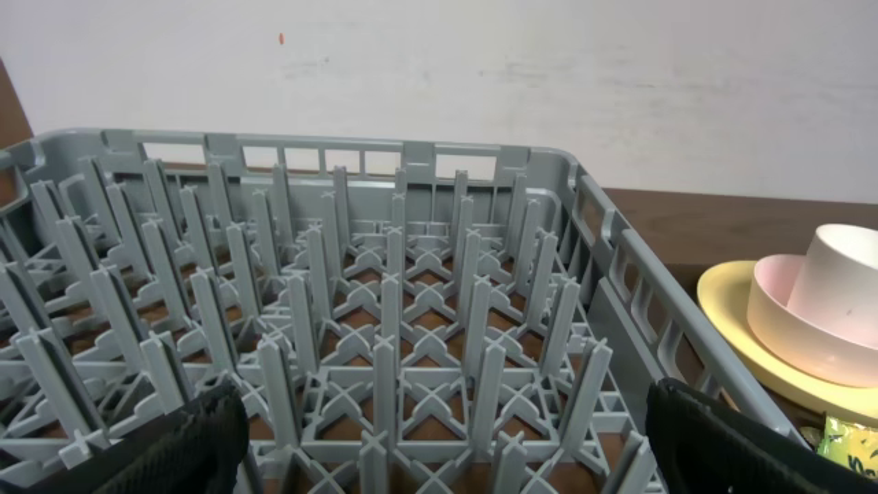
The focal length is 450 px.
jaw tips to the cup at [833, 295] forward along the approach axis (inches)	7.5
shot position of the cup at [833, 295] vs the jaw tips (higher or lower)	higher
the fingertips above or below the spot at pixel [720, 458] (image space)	above
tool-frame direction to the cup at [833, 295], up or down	down
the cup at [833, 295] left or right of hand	right
